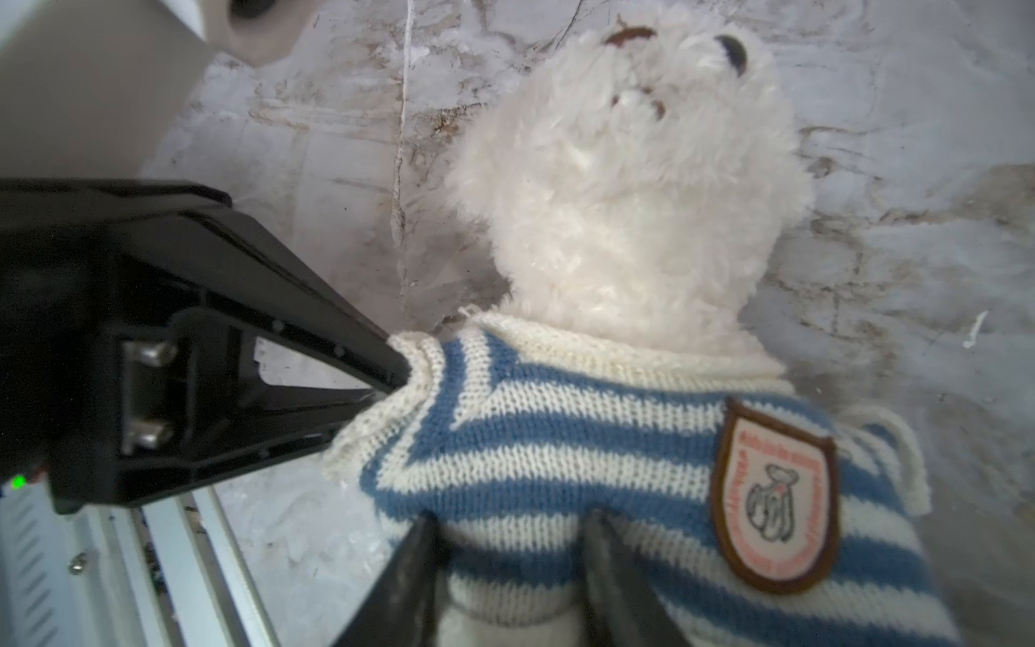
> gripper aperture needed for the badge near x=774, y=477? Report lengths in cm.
2.7 centimetres
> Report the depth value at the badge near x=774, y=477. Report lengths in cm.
8.1 centimetres
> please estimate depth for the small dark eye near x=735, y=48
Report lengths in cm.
10.5 centimetres
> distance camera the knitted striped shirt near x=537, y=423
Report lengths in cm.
8.7 centimetres
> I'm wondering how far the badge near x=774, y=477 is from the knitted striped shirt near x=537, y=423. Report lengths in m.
0.053 metres
